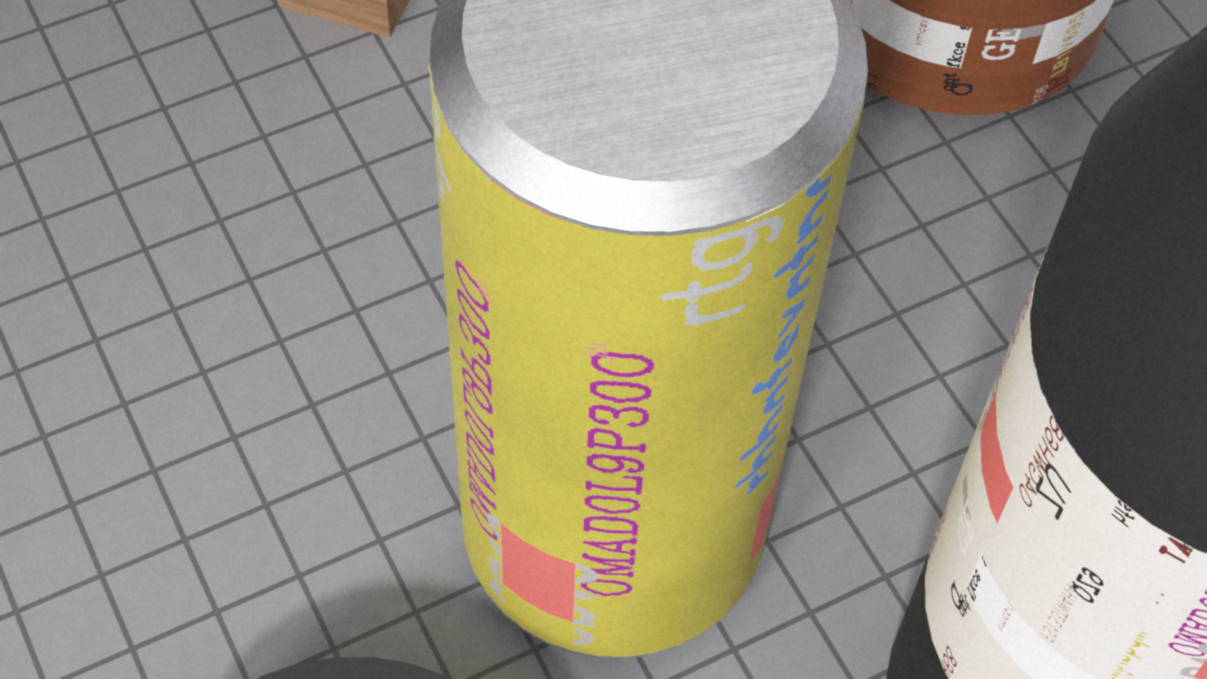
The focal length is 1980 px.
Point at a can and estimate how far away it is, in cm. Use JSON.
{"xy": [633, 292], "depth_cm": 23.6}
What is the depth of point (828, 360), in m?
0.370
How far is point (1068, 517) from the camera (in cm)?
23.8
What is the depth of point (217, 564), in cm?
34.4
